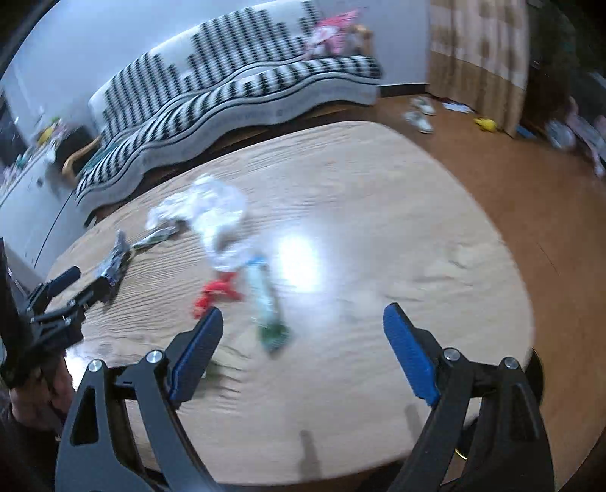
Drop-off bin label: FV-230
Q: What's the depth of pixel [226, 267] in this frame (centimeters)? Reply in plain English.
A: The camera is separated from pixel [226, 267] by 25.4 centimetres.
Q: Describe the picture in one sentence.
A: A gripper with blue-lined fingers is over a pale wooden table holding a crumpled white item, a red object and a clear-and-green item, with a striped-covered sofa and a brown floor behind.
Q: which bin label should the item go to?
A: Bin FV-230
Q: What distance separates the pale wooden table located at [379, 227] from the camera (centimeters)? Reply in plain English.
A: The z-distance from the camera to the pale wooden table located at [379, 227] is 25.7 centimetres.
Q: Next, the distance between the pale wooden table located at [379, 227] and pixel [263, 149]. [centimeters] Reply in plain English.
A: The distance from the pale wooden table located at [379, 227] to pixel [263, 149] is 28.9 centimetres.
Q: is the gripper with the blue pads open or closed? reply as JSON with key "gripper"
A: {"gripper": "open"}
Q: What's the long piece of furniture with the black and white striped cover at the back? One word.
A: sofa
